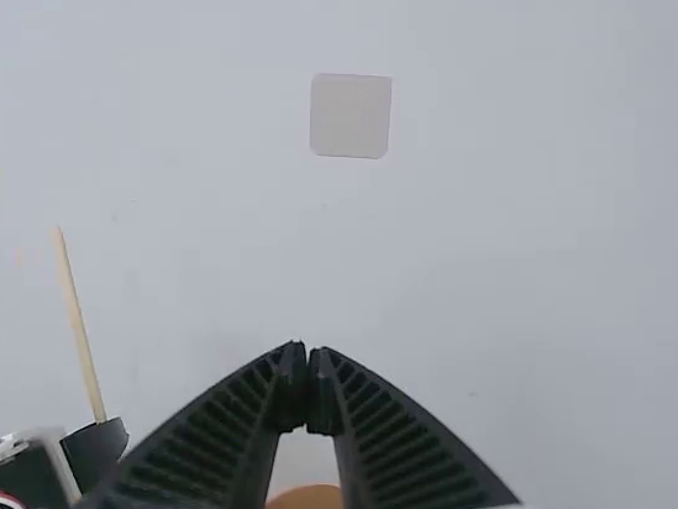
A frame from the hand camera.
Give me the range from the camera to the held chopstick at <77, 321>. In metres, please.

0.460 m.

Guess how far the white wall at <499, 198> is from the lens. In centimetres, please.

40.6 cm.

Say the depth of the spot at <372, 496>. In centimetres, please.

8.5 cm.

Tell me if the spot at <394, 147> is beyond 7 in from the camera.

Yes.

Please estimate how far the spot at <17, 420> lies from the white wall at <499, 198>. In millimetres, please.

451 mm.

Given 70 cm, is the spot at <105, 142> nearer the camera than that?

Yes.

